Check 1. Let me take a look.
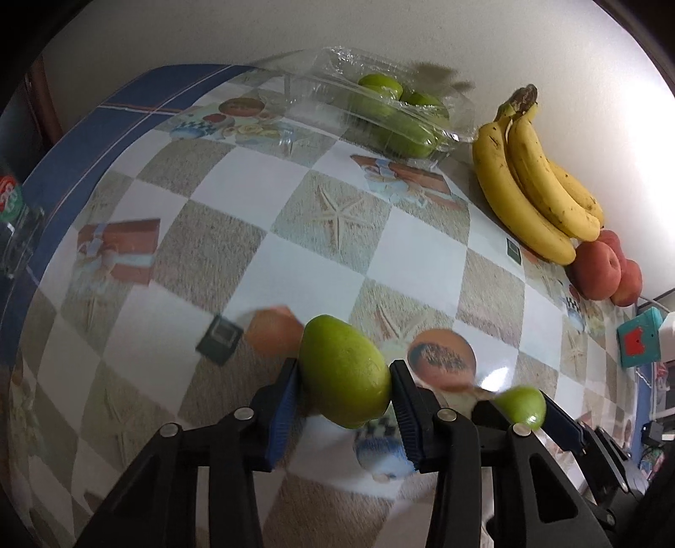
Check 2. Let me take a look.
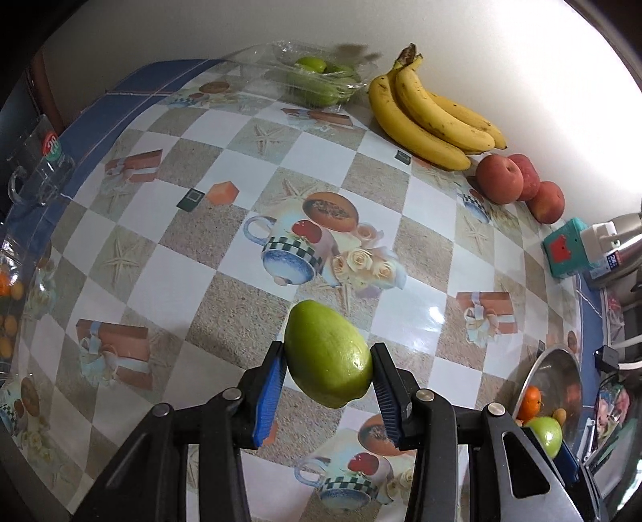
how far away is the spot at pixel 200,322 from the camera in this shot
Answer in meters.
~0.169 meters

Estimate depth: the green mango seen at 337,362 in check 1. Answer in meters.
~0.101 meters

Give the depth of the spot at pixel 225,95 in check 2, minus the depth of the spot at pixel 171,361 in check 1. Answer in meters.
0.137 meters

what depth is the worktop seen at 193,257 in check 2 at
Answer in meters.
~0.183 meters

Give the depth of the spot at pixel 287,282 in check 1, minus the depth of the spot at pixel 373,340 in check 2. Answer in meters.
-0.044 meters

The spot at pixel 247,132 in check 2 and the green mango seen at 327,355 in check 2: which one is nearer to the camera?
The green mango seen at 327,355 in check 2

